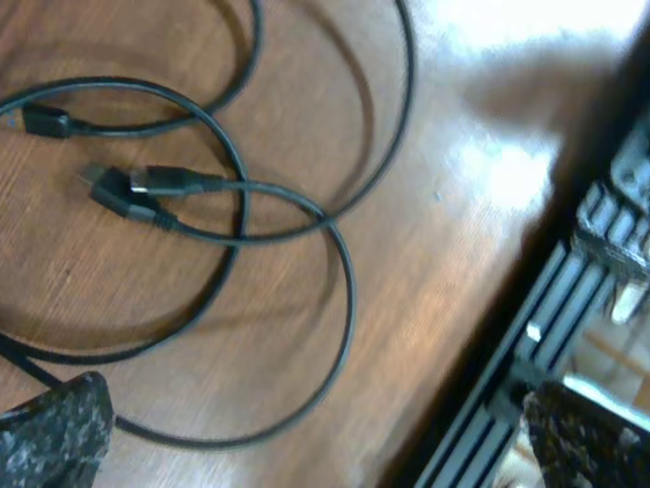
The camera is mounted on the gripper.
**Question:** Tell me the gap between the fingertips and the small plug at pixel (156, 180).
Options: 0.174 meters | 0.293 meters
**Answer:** 0.174 meters

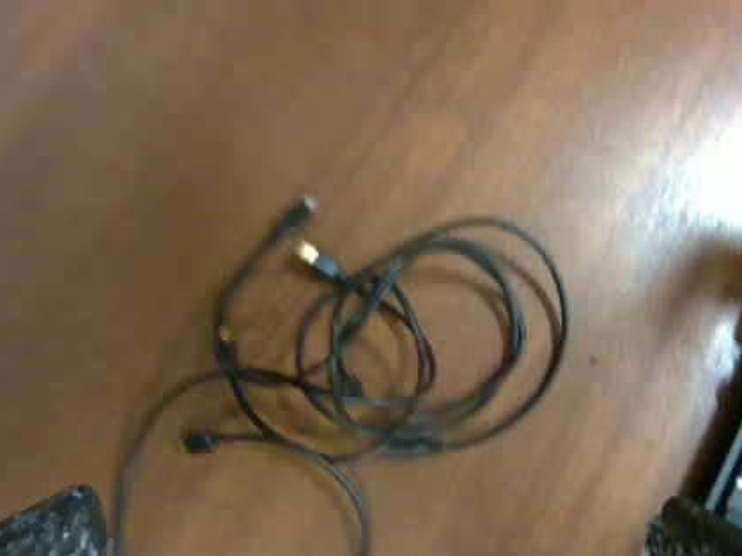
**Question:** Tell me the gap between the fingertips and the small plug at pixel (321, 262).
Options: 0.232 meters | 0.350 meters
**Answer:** 0.350 meters

